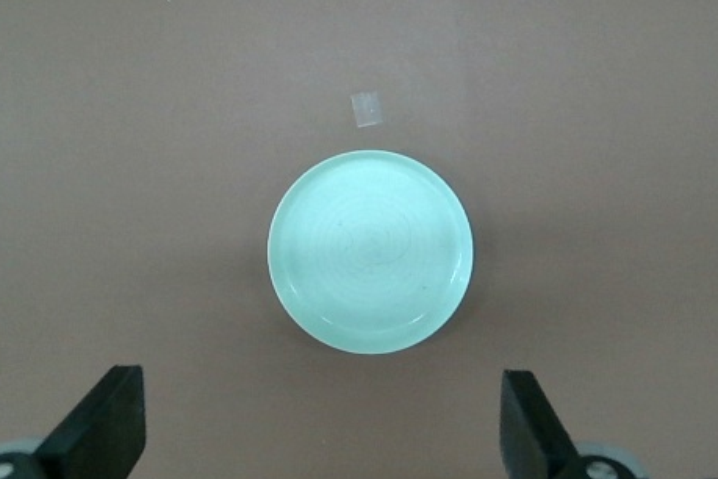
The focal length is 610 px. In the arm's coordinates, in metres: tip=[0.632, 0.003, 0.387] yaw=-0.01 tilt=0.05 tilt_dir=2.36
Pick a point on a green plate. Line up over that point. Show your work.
Green plate: at (369, 240)
Spot straight below the gripper: (369, 199)
Offset right in the image ~ 0.000 m
Offset up in the image ~ -0.038 m
Image right, in the arm's axes = (cos(yaw), sin(yaw)) = (cos(-0.01), sin(-0.01)) = (1.000, -0.010)
Image up, in the arm's axes = (-sin(yaw), cos(yaw)) = (0.010, 1.000)
Move = offset right * image right + offset up * image up = 0.000 * (1.000, -0.010) + (-0.038) * (0.010, 1.000) = (0.000, -0.038) m
Goal = tip + move = (0.632, 0.003) + (0.000, -0.038) = (0.632, -0.035) m
Length of the move = sqrt(0.000**2 + (-0.038)**2) = 0.038 m
Lined up to begin with (within 0.02 m)? 0.038 >= 0.02, so no
